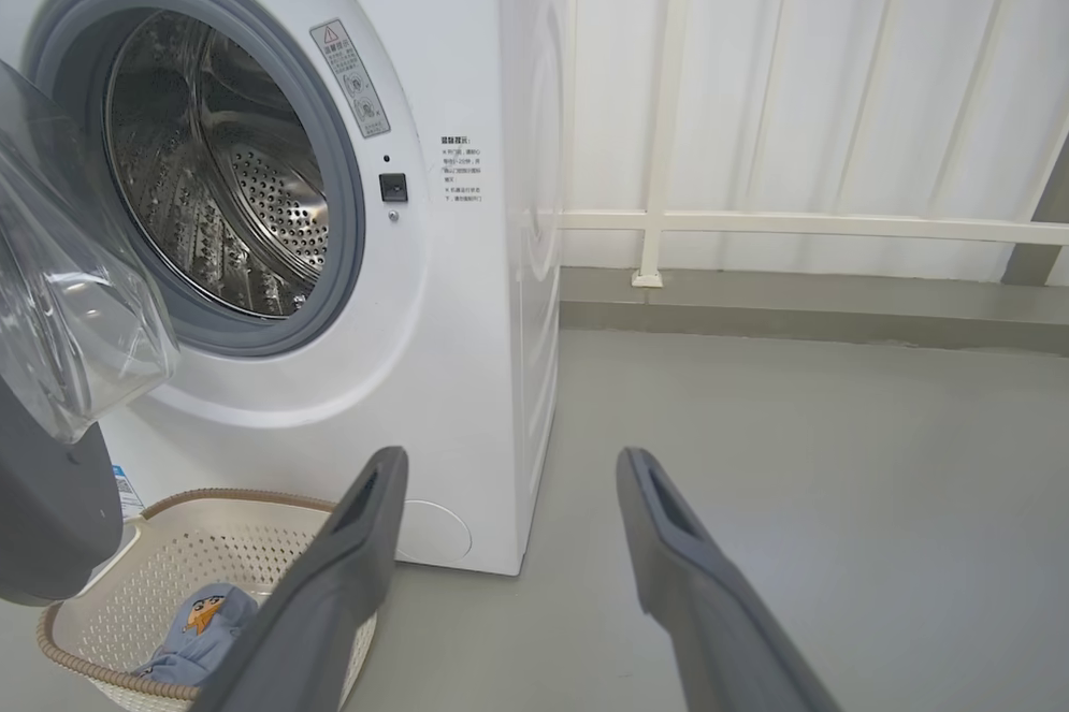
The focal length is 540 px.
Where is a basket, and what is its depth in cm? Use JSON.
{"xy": [220, 535], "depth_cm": 62.4}
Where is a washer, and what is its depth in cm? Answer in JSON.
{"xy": [373, 342], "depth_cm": 50.2}
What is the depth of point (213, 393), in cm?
57.8
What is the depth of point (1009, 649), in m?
0.523
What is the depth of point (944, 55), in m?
0.949
